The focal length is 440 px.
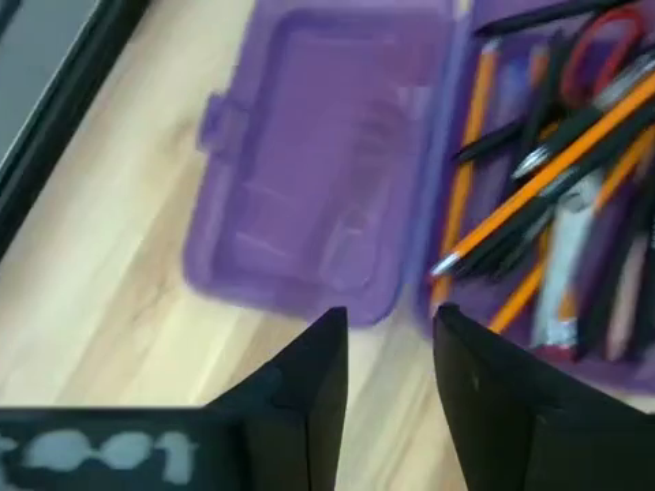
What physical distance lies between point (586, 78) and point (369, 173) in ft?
0.449

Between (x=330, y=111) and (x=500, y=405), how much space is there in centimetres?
25.3

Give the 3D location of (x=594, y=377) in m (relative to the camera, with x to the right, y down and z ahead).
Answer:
(0.143, 0.071, 0.227)

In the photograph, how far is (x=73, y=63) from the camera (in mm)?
329

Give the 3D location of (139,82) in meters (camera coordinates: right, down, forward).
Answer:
(-0.137, -0.120, 0.332)

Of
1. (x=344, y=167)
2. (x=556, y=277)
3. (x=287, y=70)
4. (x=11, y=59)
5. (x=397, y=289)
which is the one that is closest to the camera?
(x=556, y=277)

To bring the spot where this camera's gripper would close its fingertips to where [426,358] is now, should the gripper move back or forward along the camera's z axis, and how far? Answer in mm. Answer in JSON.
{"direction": "forward", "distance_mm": 143}

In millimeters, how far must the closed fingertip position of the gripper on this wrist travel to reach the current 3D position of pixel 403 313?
155

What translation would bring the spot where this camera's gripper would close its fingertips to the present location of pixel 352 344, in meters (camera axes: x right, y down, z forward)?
(-0.001, 0.039, 0.154)

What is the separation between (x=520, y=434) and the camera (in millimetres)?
61

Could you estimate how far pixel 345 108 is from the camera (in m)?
0.290

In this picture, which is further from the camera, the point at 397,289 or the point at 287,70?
the point at 287,70

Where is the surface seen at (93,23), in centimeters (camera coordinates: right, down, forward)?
(-17.0, -16.2, 33.2)

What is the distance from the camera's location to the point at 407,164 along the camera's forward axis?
10.76 inches

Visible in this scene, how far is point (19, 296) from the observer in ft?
1.046

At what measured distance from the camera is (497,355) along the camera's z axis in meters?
0.076

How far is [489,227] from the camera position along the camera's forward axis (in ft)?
0.756

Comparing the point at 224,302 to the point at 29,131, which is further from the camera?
the point at 29,131

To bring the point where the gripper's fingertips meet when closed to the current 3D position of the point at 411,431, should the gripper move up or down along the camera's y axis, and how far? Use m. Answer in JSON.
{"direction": "down", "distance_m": 0.085}

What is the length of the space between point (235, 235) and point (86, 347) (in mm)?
126

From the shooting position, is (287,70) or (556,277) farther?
(287,70)

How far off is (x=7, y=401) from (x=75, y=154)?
17.6cm

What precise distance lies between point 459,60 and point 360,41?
71 millimetres

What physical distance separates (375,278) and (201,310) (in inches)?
4.49

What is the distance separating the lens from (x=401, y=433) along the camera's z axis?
24.7 cm

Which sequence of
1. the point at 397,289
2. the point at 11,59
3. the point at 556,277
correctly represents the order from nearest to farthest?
the point at 556,277
the point at 397,289
the point at 11,59

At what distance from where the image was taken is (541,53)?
265 millimetres
